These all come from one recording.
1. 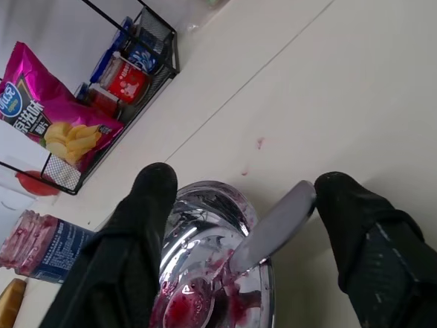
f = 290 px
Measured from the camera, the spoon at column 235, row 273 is 5.1 inches away.
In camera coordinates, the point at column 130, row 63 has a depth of 18.5 inches.
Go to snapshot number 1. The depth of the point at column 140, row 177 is 3.9 inches.
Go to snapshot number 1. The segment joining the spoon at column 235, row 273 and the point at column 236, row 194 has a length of 1.4 inches.
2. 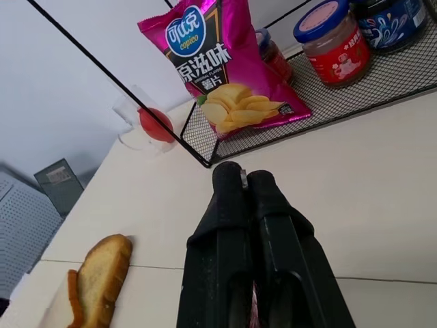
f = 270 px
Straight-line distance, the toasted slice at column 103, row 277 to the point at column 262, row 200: 14.0 inches.
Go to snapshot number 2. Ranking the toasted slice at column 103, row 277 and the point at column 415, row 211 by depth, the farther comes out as the toasted slice at column 103, row 277.
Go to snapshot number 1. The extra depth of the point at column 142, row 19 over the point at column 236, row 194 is 12.4 inches.
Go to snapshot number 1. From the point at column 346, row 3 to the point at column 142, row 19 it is 14.1 inches.
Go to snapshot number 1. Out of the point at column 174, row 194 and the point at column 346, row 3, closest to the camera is the point at column 174, row 194.
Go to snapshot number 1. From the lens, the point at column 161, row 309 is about 6.5 inches away.
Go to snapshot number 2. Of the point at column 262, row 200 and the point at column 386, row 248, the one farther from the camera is the point at column 386, row 248.
